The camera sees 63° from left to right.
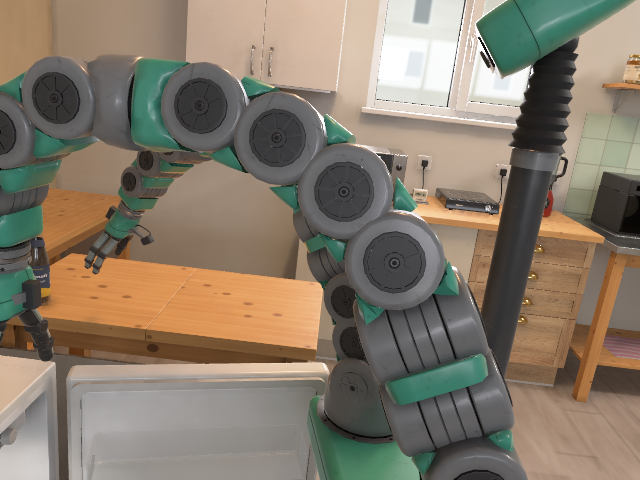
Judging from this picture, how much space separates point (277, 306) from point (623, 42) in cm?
260.2

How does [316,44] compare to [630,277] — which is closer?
[316,44]

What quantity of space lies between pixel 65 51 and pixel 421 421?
329.1 cm

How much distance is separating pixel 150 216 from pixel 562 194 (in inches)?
100.14

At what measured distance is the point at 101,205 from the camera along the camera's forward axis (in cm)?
293.1

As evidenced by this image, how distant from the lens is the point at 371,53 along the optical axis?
3.003 m

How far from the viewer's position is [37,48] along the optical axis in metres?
2.922

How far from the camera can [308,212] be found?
46.6 cm

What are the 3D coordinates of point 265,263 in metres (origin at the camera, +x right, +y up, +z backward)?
(-0.350, -0.151, -3.373)

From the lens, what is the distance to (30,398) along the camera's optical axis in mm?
1002

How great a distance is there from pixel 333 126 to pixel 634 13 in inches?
125.26

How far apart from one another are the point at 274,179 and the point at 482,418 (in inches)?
11.33

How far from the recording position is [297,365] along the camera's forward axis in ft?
3.897

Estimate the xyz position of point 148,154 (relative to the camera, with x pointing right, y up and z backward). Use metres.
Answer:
(-0.370, 0.185, -1.134)

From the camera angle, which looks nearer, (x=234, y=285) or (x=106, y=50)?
(x=234, y=285)

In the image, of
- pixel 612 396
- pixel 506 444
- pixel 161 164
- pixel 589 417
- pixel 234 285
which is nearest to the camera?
pixel 506 444

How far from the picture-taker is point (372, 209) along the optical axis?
1.505ft

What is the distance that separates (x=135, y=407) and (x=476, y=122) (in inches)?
99.83

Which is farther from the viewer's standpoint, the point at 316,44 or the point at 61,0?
the point at 61,0

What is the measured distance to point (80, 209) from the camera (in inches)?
110.35

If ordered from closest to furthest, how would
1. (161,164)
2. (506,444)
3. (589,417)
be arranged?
(506,444)
(161,164)
(589,417)

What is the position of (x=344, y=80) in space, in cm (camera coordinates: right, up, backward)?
(14.2, 92.6, -305.0)

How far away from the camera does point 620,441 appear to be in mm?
2509
